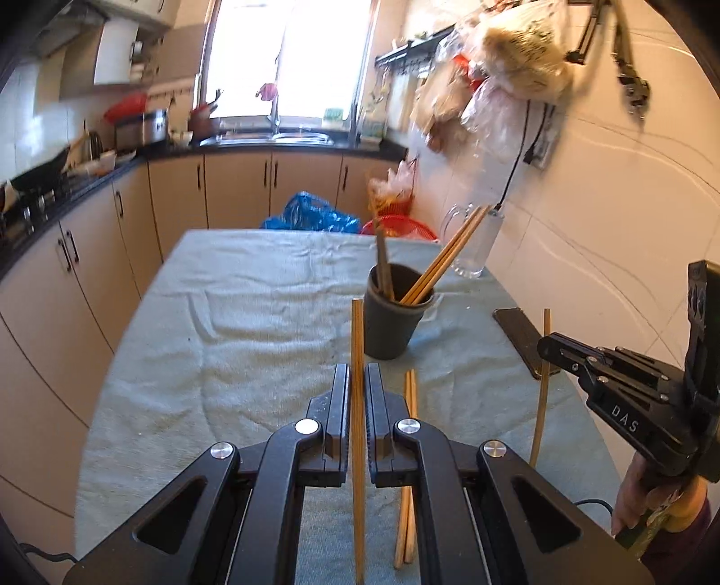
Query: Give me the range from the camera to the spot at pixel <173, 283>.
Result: 15.4 inches.
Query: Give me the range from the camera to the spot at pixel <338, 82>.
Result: 59.2 inches.
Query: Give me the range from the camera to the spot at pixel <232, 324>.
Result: 14.0 inches.
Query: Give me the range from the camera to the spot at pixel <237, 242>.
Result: 20.5 inches.
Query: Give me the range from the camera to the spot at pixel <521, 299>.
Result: 26.0 inches.
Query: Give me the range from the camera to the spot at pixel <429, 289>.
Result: 12.8 inches.
